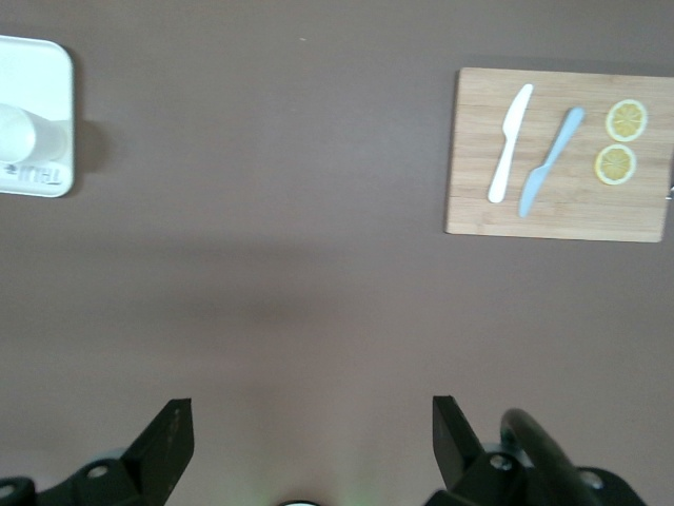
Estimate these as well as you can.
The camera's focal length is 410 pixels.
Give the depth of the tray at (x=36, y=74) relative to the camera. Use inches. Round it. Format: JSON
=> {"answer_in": 23}
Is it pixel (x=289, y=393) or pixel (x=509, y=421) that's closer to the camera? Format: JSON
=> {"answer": "pixel (x=509, y=421)"}
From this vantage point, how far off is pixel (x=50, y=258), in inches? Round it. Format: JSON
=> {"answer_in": 25}
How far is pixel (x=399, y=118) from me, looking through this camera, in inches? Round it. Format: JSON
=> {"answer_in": 24}
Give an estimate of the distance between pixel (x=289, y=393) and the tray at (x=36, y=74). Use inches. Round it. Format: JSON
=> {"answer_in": 24}
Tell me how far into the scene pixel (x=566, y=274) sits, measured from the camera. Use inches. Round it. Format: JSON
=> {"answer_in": 25}
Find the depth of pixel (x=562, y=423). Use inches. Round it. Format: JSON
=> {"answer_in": 27}
